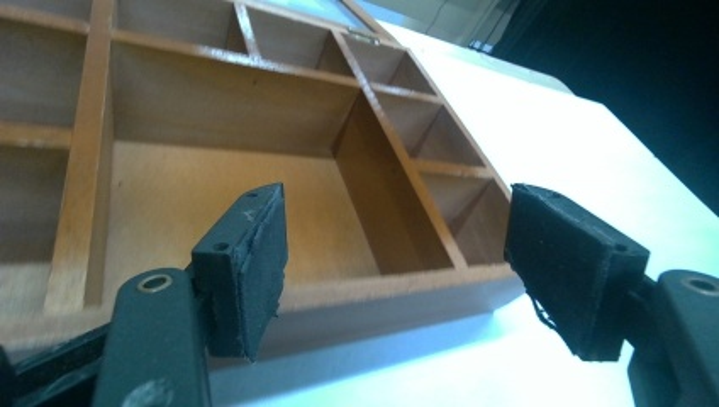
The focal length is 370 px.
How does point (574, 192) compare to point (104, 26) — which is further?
point (574, 192)

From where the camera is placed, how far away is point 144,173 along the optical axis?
6.79 inches

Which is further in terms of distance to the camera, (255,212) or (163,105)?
(163,105)

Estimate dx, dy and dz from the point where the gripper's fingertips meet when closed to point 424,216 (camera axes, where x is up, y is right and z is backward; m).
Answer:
(-0.004, 0.019, -0.052)

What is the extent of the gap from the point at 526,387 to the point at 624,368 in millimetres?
89

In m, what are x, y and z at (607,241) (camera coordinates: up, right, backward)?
(-0.007, 0.047, -0.069)

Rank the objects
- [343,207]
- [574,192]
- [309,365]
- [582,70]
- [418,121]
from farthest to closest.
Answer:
1. [582,70]
2. [574,192]
3. [418,121]
4. [343,207]
5. [309,365]

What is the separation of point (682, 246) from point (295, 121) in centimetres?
42.8

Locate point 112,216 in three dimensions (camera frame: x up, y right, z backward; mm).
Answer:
(-5, -103, -153)

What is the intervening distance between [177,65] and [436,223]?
13.6 cm

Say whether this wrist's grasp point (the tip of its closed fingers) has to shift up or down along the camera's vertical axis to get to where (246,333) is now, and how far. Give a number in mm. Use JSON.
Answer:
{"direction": "down", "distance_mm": 23}

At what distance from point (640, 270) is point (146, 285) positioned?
91mm

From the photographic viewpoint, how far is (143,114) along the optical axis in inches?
6.99

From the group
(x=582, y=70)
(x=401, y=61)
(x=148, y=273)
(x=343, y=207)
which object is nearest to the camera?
(x=148, y=273)

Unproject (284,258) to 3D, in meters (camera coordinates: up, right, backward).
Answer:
(-0.015, -0.020, -0.099)

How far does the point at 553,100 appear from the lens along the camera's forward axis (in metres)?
0.537

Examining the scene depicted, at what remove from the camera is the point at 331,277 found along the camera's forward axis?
17.9 centimetres

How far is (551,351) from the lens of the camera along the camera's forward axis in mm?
212

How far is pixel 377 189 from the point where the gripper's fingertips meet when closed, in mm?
85

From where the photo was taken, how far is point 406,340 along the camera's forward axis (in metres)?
0.177

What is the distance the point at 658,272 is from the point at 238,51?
38.2cm

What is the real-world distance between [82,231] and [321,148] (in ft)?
0.507

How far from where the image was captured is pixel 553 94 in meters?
0.560

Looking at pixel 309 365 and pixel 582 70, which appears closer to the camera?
pixel 309 365

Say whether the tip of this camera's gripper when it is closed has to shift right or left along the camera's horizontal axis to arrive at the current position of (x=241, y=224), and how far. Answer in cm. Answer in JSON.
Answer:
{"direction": "left", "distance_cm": 3.4}

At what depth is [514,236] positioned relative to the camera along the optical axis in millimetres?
98

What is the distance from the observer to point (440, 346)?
182 millimetres
